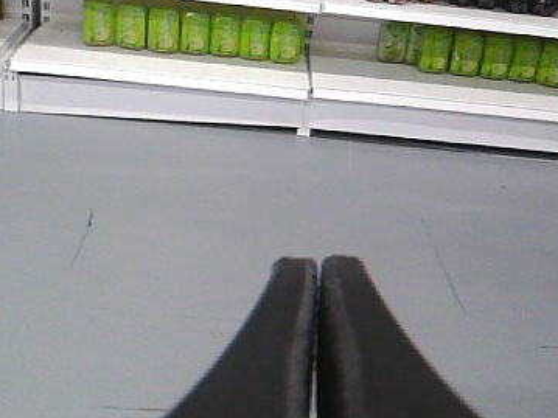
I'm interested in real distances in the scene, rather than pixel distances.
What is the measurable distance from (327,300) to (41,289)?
163.9 cm

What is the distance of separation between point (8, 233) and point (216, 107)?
799mm

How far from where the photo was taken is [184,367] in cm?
149.8

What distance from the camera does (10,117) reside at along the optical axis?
7.675ft

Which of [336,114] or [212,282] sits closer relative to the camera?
[212,282]

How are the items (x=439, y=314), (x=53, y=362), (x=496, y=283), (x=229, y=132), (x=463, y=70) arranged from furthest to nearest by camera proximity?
(x=463, y=70) → (x=229, y=132) → (x=496, y=283) → (x=439, y=314) → (x=53, y=362)

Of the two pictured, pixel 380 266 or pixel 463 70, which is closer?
pixel 380 266

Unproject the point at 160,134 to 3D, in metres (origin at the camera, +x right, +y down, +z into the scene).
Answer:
(-0.359, -0.227, 2.350)

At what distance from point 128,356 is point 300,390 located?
1.48 m

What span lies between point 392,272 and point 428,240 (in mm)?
200

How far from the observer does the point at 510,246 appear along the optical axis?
6.550ft

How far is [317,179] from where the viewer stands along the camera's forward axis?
2202mm

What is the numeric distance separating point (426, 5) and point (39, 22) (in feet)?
4.32

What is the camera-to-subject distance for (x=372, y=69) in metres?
2.60

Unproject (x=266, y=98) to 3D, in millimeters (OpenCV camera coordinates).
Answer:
(-40, -343, 2382)

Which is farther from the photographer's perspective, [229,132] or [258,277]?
[229,132]

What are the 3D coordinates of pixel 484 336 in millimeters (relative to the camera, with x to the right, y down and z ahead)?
(437, 270, 1664)

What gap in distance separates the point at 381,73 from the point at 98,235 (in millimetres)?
1170

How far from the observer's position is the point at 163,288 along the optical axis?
169.6 centimetres

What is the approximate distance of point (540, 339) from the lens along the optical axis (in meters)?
1.68

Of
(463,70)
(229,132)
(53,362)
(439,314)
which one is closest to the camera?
(53,362)

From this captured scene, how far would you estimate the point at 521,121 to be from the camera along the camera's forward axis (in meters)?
2.44

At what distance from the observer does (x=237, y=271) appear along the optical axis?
5.833 ft
